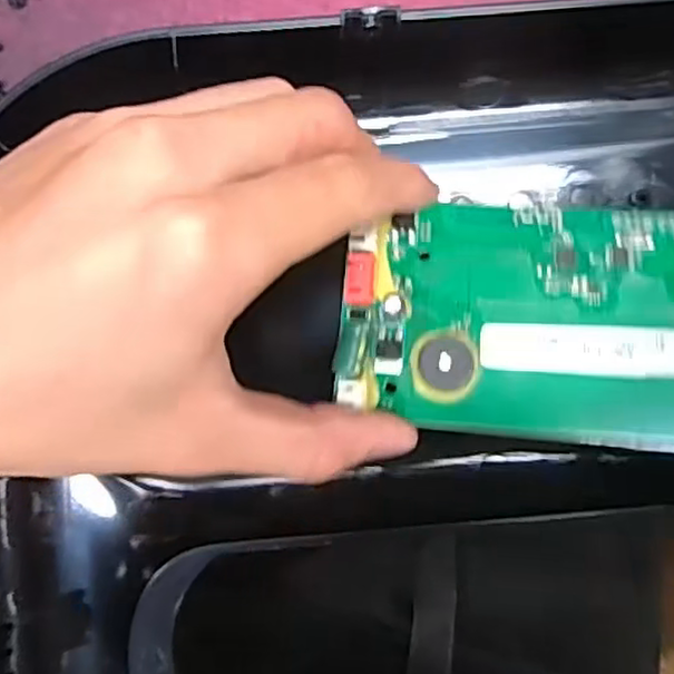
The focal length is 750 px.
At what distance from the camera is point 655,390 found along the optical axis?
0.189 meters

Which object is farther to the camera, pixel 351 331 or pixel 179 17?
pixel 179 17

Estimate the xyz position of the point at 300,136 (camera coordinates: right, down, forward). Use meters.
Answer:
(-0.008, -0.046, 0.168)

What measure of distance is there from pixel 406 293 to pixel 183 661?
0.269 m

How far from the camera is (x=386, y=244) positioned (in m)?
0.202

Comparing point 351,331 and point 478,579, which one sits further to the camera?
point 478,579

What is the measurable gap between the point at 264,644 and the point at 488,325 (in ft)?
0.910

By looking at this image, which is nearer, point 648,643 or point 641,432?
point 641,432

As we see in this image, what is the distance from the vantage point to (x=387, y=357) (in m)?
0.197

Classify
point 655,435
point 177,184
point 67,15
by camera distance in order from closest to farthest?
point 177,184 < point 655,435 < point 67,15

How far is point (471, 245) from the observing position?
0.201m

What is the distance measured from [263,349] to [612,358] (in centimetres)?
8.8

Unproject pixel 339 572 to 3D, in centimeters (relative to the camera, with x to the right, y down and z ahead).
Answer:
(0.1, 13.0, 43.4)

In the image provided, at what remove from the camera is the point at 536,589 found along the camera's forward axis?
1.690ft

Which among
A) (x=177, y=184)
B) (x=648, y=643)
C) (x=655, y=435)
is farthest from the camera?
(x=648, y=643)

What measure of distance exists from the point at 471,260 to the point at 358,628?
0.287 meters

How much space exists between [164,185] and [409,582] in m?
0.347

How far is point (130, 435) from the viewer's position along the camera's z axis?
0.166m

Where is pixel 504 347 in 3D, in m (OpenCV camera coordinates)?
(0.043, 0.002, 0.194)

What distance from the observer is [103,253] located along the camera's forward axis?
14.1 cm

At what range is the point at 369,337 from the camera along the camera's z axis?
196mm

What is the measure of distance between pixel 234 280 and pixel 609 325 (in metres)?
0.101

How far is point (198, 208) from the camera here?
0.141m
